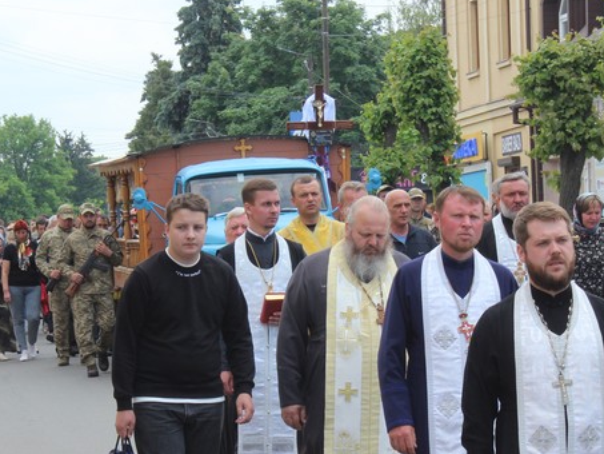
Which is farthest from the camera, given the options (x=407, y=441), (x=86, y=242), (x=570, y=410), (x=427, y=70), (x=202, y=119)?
(x=202, y=119)

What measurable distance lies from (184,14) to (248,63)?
7.87 meters

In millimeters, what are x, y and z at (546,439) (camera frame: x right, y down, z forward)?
(830, 724, 5379)

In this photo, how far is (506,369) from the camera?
17.9 feet

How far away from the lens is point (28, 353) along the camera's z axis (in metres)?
23.6

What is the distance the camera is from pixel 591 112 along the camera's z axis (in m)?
31.2

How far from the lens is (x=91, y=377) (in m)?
20.0

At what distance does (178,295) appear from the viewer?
7.76m

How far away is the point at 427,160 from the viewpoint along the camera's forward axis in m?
37.9

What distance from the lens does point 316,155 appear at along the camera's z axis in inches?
866

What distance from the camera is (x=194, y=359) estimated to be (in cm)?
772

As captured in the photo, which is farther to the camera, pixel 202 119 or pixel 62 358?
pixel 202 119

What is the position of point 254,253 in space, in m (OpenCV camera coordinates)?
(-0.30, 0.16, 9.80)

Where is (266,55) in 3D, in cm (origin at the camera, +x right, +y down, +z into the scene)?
(-161, -767, 7077)

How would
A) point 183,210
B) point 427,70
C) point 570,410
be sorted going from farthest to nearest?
point 427,70 > point 183,210 > point 570,410

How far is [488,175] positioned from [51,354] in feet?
68.4

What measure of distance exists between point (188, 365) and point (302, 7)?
62684 millimetres

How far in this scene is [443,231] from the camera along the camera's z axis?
6.86 meters

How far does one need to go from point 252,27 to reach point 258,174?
52426 millimetres

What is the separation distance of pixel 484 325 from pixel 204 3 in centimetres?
7217

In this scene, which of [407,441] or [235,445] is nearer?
[407,441]

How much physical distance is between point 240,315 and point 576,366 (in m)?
2.97
